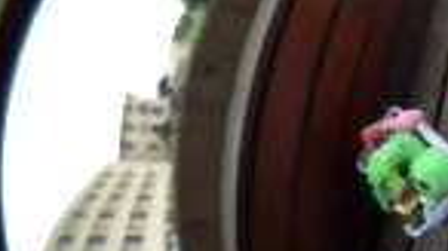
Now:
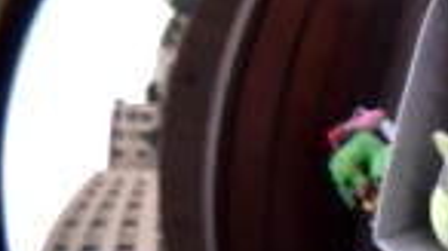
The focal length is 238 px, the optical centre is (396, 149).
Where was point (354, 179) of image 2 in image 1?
[390, 181]
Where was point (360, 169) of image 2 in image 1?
[397, 171]
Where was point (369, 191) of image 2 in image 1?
[406, 194]
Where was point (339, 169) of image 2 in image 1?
[375, 170]
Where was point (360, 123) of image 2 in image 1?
[397, 124]
